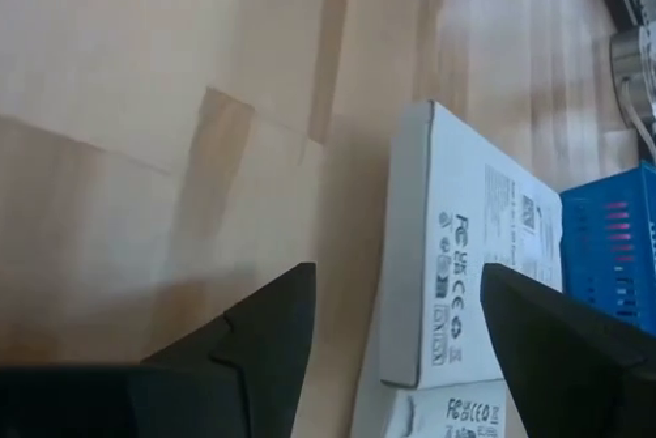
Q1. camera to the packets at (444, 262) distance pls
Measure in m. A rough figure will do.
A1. 0.12

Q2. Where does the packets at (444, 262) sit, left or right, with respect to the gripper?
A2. right

